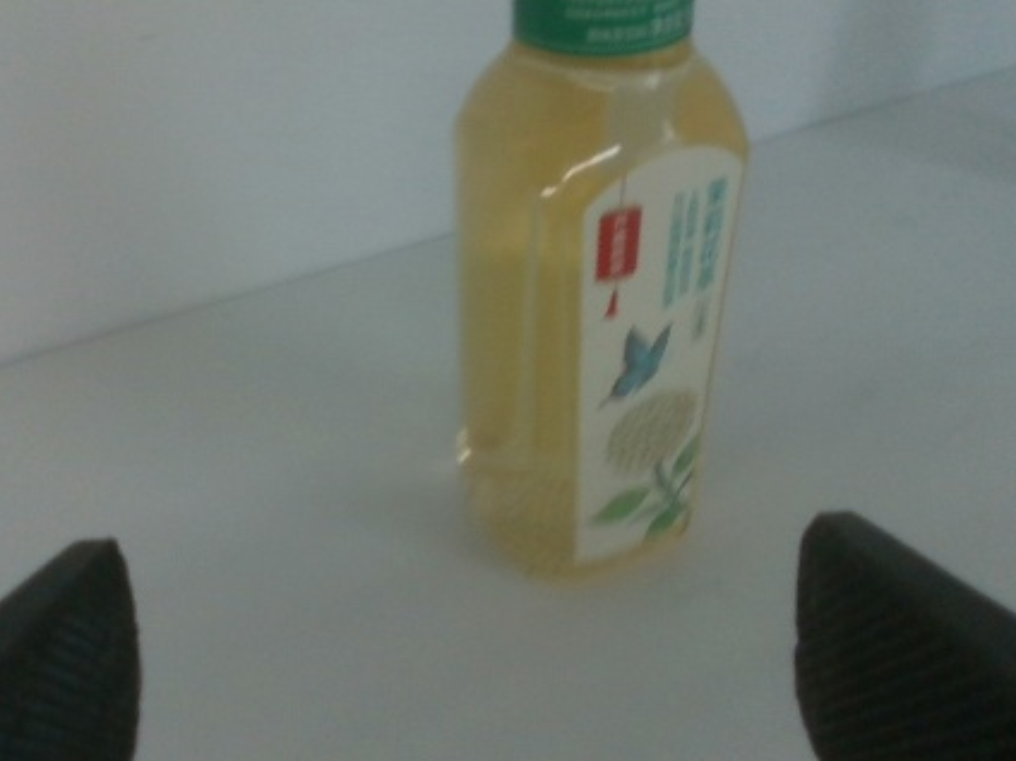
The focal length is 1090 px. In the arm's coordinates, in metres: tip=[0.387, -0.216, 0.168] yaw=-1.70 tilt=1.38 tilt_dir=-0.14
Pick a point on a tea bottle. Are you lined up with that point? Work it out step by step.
Tea bottle: pixel (604, 308)
Spot straight below the gripper: below the picture
Gap right in the picture: about 0.034 m
Gap up in the picture: about 0.123 m
Picture right, in the arm's axes = (cos(yaw), sin(yaw)) = (cos(-1.70), sin(-1.70)) = (-0.129, -0.992)
Picture up, in the arm's axes = (-sin(yaw), cos(yaw)) = (0.992, -0.129)
Move = gap right * picture right + gap up * picture up = 0.034 * (-0.129, -0.992) + 0.123 * (0.992, -0.129) = (0.118, -0.050) m
Target = tip + move = (0.387, -0.216) + (0.118, -0.050) = (0.505, -0.266) m
Length of the move = sqrt(0.118^2 + (-0.050)^2) = 0.128 m
Lined up (within 0.02 m)? 0.128 >= 0.02, so no
